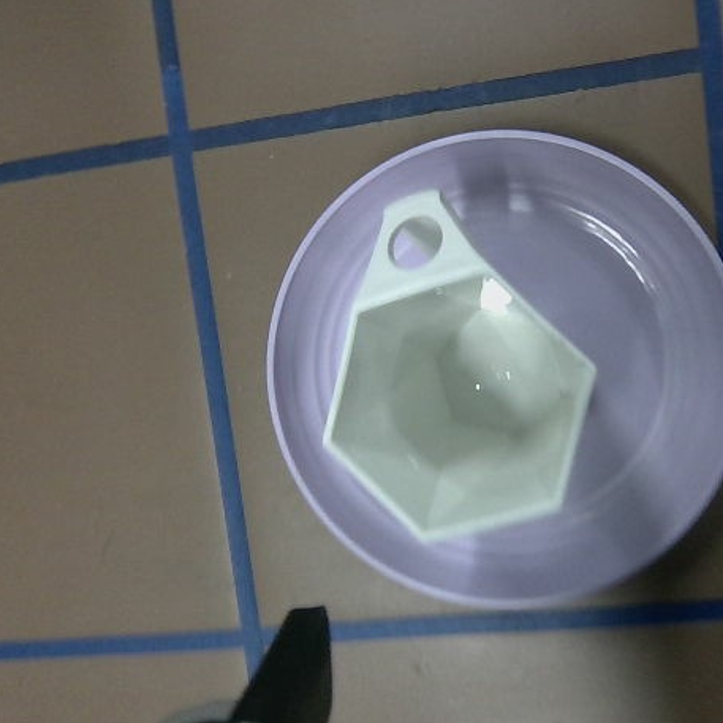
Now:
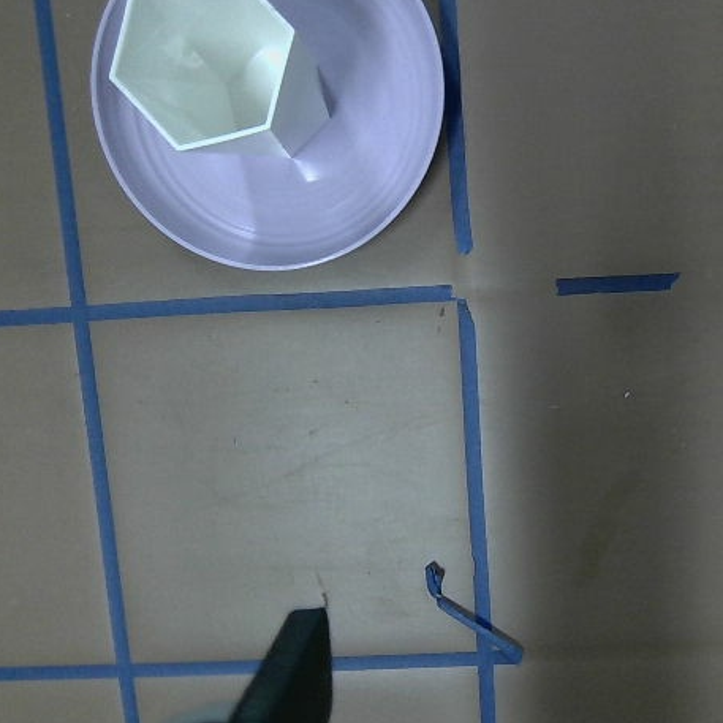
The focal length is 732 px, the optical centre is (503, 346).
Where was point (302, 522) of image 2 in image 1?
out of view
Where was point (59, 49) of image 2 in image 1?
[224, 314]
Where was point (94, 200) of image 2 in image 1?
[268, 496]
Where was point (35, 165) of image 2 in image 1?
[196, 455]
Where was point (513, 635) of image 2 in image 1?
out of view
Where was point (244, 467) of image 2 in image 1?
out of view
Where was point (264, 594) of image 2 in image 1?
out of view
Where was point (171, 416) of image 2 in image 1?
out of view
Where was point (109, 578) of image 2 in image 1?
out of view
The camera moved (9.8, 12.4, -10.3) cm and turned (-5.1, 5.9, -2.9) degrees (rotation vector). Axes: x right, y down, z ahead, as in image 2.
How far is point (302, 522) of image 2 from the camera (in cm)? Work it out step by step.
Same point in image 1: out of view, so can't triangulate
Depth by eye ≈ 47.1 cm
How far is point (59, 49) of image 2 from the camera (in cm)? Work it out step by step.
Same point in image 1: (224, 314)
Lens distortion: small
With the camera's turn undone = (224, 314) rotated by (5.1, -5.9, 2.9) degrees = (135, 228)
Disparity in y = 228 - 49 = 179 px
Pixels from centre = 228 - 346 = -118 px
Depth = (focal length * move down - pixels from centre * move ahead) / disparity = (732 * 12.4 - (-118) * (-10.3)) / 179 = (9076.8 - 1215.4) / 179 = 7861.4 / 179 = 43.9 cm
